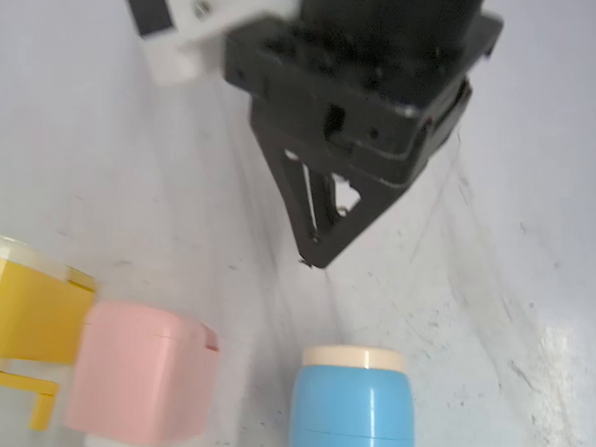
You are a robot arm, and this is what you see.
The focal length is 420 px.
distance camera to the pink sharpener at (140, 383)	0.188 meters.
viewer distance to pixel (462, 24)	0.138 meters.
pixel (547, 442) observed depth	0.235 meters.
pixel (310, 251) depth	0.207 meters.
